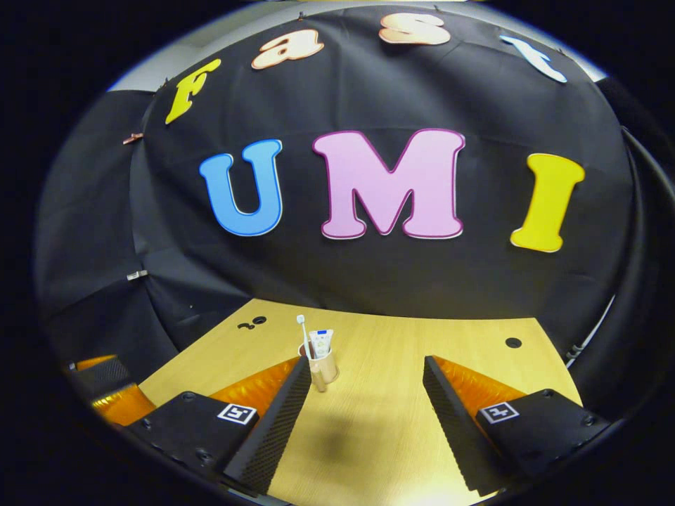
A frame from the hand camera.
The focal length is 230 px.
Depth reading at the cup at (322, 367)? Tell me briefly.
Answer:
43.8cm.
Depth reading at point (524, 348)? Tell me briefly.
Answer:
42.8cm.
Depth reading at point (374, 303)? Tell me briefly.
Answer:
71.4cm.
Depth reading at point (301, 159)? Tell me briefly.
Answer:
53.7cm.
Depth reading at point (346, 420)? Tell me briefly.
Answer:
34.2cm.
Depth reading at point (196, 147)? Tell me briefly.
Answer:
56.9cm.
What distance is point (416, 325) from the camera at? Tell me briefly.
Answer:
66.1cm from the camera.
